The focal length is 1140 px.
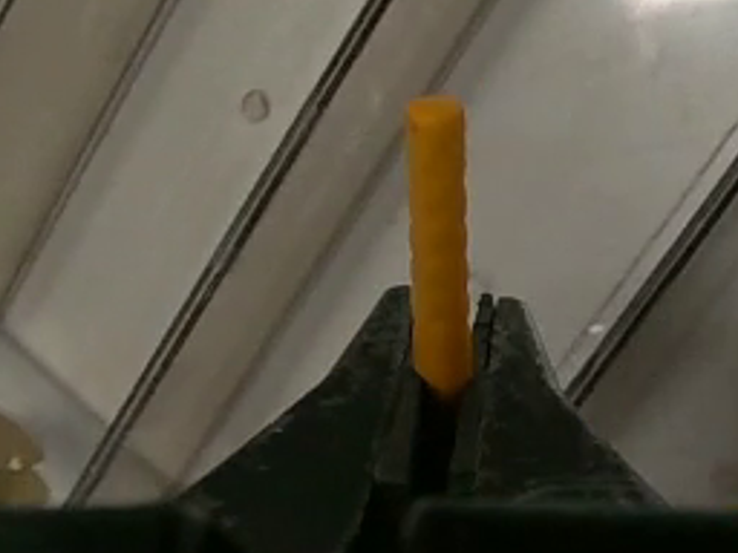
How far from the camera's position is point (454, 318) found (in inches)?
4.60

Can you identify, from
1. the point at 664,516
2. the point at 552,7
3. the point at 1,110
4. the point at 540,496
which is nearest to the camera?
the point at 664,516

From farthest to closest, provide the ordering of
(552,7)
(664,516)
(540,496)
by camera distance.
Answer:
(552,7) > (540,496) > (664,516)

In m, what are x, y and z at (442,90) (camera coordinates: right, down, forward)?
(0.019, -0.048, 0.287)

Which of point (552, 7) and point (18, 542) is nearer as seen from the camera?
point (18, 542)

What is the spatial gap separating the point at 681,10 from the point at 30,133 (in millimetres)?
188

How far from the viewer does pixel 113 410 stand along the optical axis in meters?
0.349

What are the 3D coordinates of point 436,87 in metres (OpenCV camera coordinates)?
(0.018, -0.048, 0.286)

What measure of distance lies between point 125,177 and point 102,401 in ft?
0.224

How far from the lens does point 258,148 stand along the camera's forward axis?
1.029ft

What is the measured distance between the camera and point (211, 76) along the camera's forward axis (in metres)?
0.316

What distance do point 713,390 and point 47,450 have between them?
0.600ft

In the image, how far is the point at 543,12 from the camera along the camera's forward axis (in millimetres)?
272

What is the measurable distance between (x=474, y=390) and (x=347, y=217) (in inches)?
7.79

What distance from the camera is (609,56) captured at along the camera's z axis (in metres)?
0.267

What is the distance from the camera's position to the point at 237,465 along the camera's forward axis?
9.2 centimetres

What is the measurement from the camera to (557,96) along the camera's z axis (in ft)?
0.900

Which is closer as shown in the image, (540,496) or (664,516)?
(664,516)

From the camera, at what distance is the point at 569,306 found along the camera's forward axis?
0.282m

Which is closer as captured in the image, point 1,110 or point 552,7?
point 552,7

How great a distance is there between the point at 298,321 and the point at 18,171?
96mm

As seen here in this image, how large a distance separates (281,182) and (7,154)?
3.46 inches

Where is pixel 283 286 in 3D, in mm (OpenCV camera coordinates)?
(-22, 2, 312)
